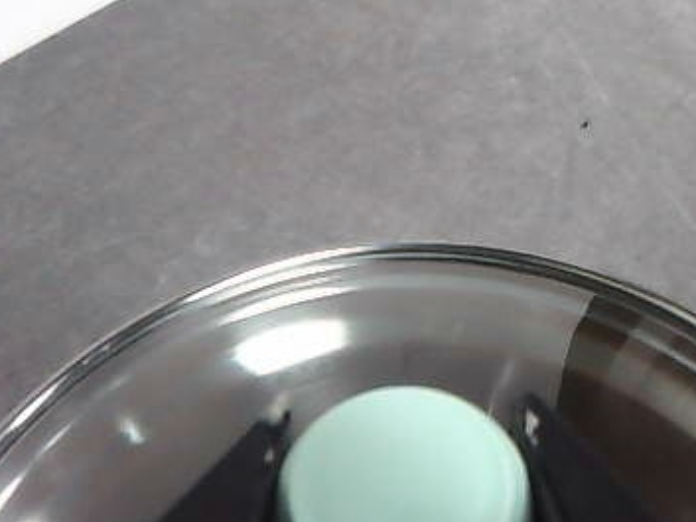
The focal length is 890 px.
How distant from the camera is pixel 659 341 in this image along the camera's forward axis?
0.172 m

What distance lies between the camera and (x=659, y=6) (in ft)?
1.621

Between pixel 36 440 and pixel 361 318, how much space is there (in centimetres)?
6.5

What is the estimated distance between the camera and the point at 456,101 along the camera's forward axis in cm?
45.1

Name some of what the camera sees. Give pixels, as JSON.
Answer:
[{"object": "round clear glass lid", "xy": [407, 414]}]

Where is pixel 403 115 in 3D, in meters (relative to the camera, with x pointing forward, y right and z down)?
(0.446, 0.028, -0.074)

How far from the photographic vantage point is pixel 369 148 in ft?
1.412

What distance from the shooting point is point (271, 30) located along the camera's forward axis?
19.97 inches

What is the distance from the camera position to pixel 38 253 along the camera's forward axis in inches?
15.76

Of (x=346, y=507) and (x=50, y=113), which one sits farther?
(x=50, y=113)

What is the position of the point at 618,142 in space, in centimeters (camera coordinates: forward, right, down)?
(42.0, 12.9, -5.7)

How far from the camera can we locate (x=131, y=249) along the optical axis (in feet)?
1.306

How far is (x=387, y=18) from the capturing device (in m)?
0.507

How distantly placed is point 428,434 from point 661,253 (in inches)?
11.43

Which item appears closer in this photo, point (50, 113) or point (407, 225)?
point (407, 225)

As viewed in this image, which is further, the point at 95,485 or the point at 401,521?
the point at 95,485

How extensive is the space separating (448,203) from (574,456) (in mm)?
305

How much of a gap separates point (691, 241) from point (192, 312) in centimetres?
26.1
